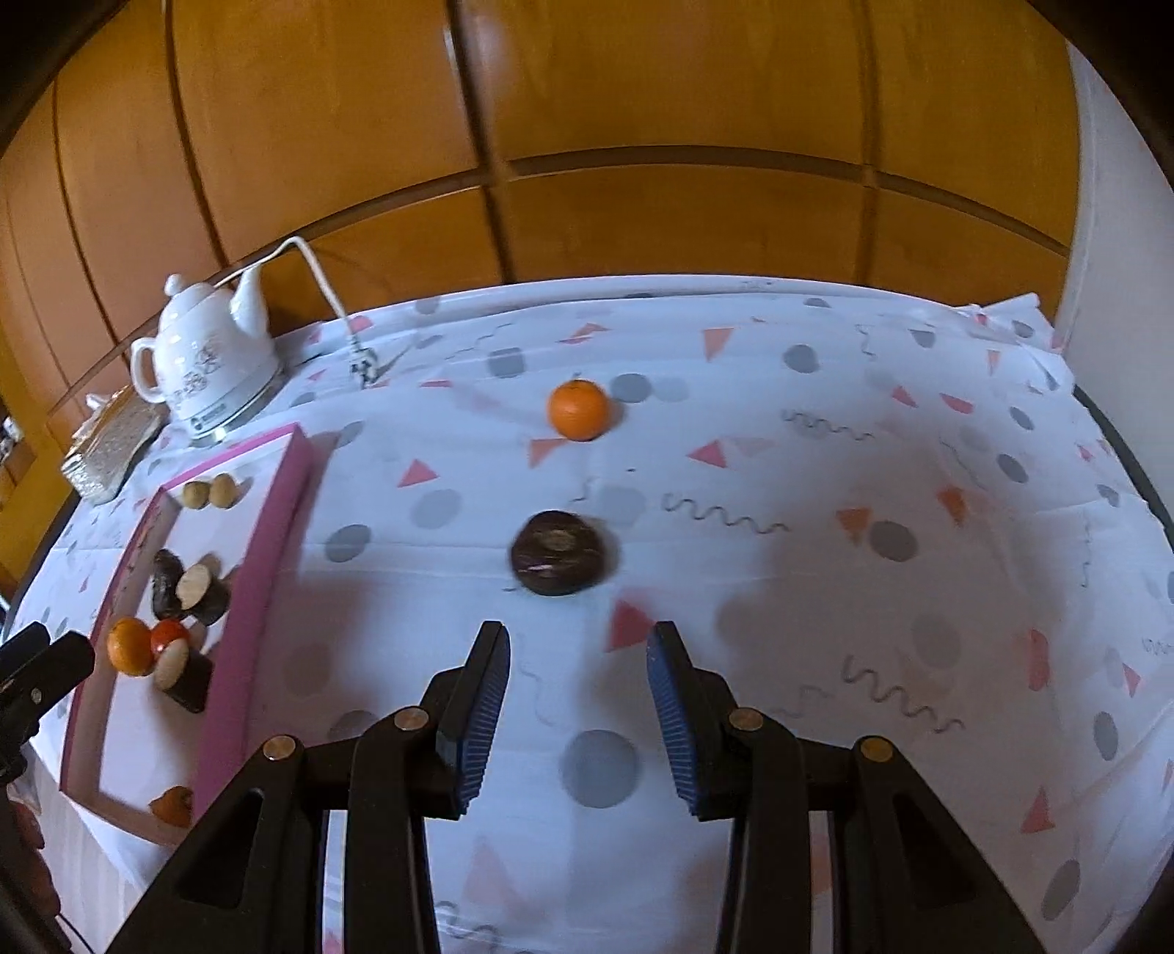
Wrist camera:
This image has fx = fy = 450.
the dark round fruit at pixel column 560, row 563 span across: 4.4 centimetres.
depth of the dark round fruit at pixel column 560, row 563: 19.5 centimetres.
